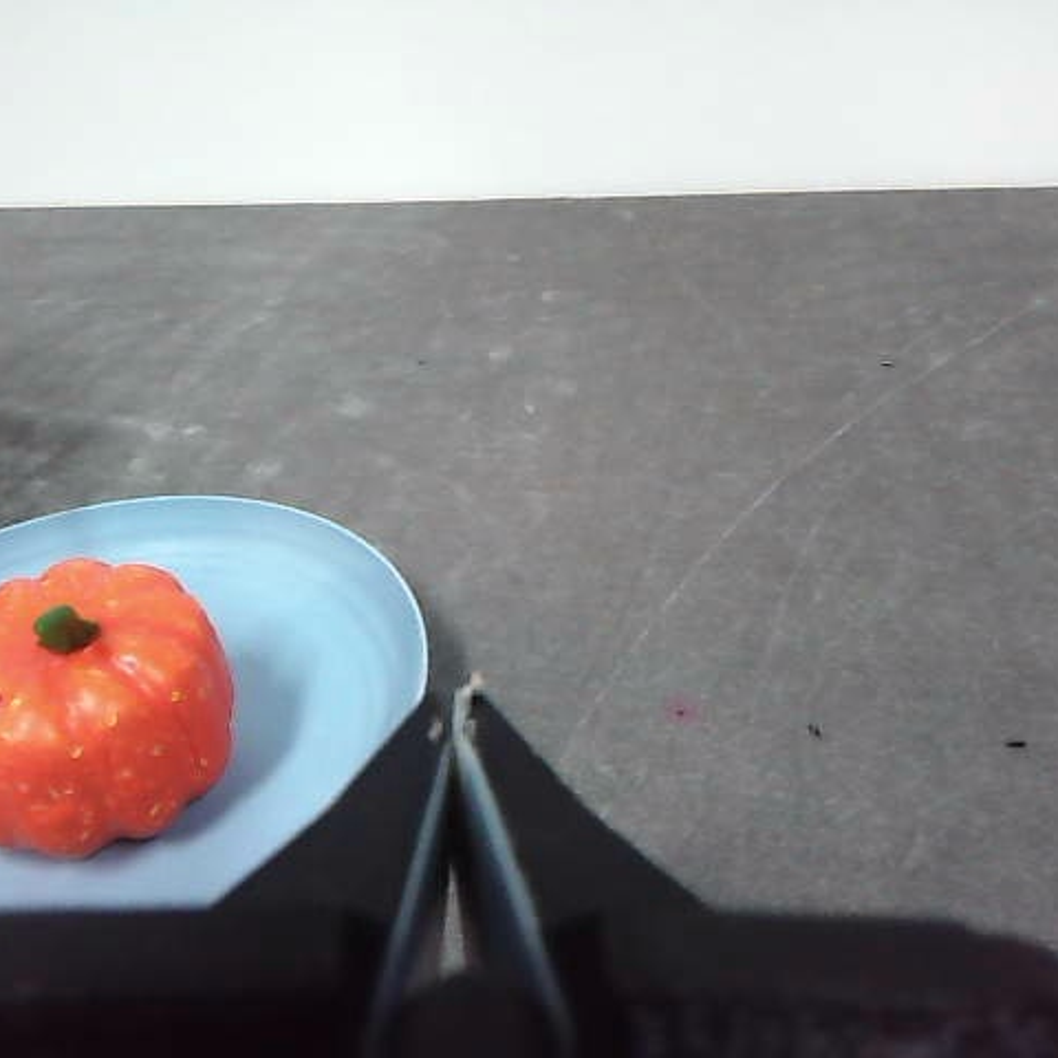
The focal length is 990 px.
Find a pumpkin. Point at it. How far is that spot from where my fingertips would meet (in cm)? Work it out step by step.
Where the fingertips would meet: pixel (453, 717), depth ≈ 13.4 cm
Pumpkin: pixel (71, 704), depth ≈ 23.6 cm
Ahead = object depth − fingertip depth = 23.6 − 13.4 = 10.2 cm
Right of the fingertips ≈ -9.0 cm
Down from the fingertips ≈ 1.6 cm
Total distance = √(ahead² + right² + down²) = √(10.2² + (-9.0)² + 1.6²) = 13.7 cm
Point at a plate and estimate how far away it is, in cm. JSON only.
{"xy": [316, 607], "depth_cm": 33.6}
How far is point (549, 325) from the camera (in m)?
0.54
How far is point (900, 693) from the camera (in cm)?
29.3
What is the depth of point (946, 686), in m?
0.29
